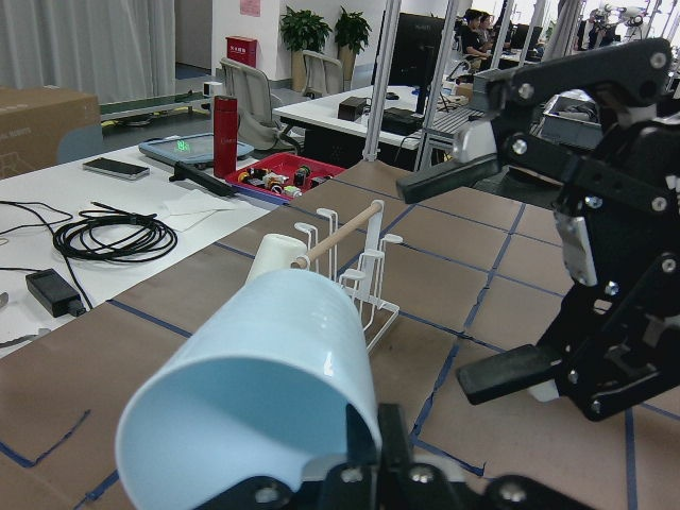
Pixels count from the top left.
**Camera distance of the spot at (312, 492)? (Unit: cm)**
Around 11 cm.

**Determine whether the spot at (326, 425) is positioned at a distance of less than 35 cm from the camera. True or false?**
true

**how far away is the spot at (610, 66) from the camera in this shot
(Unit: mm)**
Approximately 171 mm.

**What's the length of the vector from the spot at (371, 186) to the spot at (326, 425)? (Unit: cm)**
Estimated: 114 cm.

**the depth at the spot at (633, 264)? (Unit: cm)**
I'd estimate 19 cm.

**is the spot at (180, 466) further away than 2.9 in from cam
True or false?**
true

